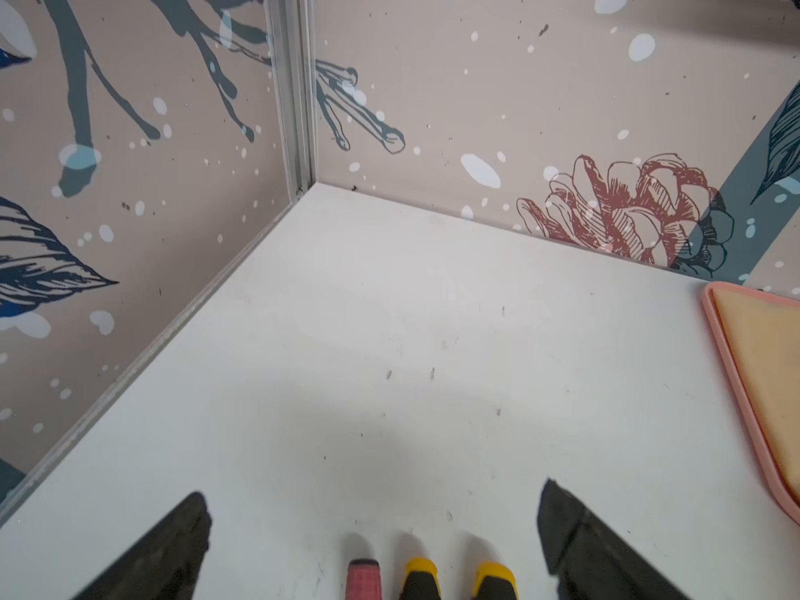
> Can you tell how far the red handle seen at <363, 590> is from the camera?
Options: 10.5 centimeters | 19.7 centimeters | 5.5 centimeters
19.7 centimeters
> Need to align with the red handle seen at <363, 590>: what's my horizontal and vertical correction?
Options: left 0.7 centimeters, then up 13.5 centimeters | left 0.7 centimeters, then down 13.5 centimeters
left 0.7 centimeters, then down 13.5 centimeters
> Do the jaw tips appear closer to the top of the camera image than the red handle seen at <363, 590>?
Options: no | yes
yes
